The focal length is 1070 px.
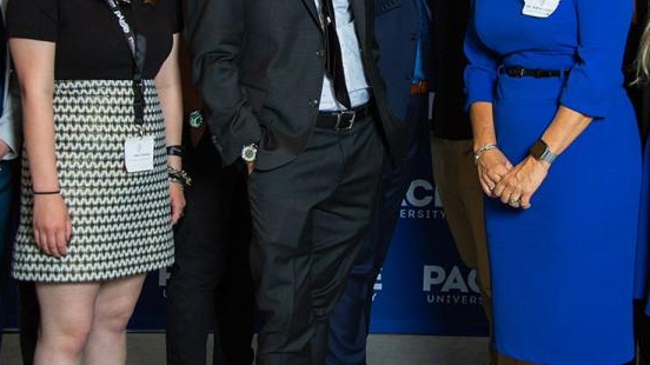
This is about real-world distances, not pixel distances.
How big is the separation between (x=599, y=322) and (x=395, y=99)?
2.81 feet

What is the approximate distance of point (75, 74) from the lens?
2.67 meters

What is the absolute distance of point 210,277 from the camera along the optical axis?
11.3 ft

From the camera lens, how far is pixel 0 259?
2.93 m

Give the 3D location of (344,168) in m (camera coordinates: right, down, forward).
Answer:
(0.05, -0.04, 2.84)

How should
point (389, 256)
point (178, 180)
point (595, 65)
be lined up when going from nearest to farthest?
1. point (595, 65)
2. point (178, 180)
3. point (389, 256)

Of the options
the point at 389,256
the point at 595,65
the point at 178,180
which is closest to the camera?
the point at 595,65

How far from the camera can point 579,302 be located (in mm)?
2681

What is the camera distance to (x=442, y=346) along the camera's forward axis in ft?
14.5

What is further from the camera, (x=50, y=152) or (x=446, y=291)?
(x=446, y=291)

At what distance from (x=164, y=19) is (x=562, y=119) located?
1.06 metres

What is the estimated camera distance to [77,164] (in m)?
2.67

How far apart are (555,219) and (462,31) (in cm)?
100

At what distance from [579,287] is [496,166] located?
1.22ft

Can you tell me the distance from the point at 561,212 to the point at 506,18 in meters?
0.51

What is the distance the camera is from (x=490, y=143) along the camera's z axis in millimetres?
2777

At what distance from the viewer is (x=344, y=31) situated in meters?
2.79

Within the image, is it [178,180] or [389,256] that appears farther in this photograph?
[389,256]

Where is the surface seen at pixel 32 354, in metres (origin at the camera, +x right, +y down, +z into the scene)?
(-0.84, 0.49, 3.24)

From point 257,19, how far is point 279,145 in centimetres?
32

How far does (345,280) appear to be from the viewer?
117 inches

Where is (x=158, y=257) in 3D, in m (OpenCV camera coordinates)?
(-0.43, 0.19, 2.85)
